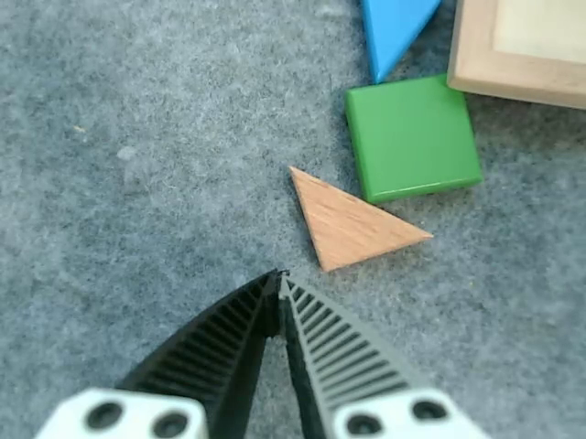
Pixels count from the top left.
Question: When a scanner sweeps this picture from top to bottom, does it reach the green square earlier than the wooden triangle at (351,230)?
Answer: yes

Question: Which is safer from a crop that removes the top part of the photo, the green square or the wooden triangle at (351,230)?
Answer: the wooden triangle

